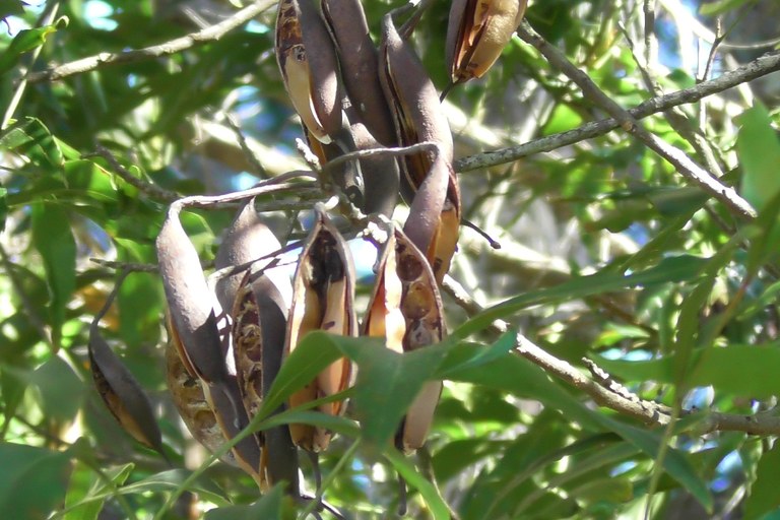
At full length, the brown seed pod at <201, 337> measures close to 0.109 meters.
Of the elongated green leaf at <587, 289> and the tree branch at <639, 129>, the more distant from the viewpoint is the tree branch.
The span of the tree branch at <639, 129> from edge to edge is 0.006 meters.
